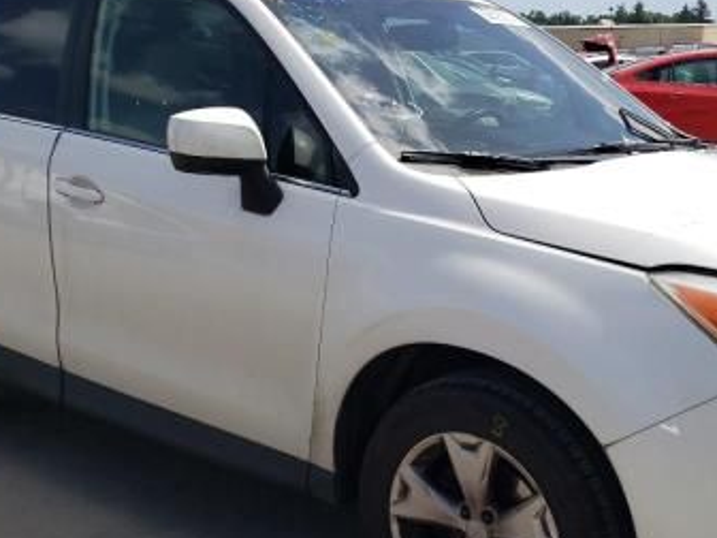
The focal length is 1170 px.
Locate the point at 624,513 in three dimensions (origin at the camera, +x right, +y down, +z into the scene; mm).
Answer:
(607, 558, 2613)

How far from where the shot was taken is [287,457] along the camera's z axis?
3.33 m

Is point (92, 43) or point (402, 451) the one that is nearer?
point (402, 451)

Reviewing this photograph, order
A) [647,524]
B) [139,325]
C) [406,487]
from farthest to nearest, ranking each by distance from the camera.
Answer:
1. [139,325]
2. [406,487]
3. [647,524]

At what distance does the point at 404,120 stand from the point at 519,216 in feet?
2.07

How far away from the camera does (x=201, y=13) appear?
3661 mm

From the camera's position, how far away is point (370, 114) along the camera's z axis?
327 centimetres

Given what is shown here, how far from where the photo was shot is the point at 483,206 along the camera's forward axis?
114 inches

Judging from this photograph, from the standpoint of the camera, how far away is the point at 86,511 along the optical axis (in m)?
4.11

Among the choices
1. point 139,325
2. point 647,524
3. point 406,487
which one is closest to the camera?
point 647,524

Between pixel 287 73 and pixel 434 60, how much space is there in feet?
1.70

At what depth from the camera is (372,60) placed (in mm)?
3476

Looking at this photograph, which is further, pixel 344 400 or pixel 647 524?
pixel 344 400

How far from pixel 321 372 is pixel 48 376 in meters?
1.35

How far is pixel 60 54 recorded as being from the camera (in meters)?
4.12

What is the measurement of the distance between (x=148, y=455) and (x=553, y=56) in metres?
2.17

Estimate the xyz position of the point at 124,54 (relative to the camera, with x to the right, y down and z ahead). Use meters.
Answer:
(-0.76, -0.70, 3.91)

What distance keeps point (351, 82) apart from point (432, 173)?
1.50 feet

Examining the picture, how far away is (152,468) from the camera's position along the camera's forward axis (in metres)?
4.49

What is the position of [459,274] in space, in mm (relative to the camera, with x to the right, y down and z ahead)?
(248, 13, 2838)

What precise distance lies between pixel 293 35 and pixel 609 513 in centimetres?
166

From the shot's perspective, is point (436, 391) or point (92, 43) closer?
point (436, 391)

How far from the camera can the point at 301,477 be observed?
331cm
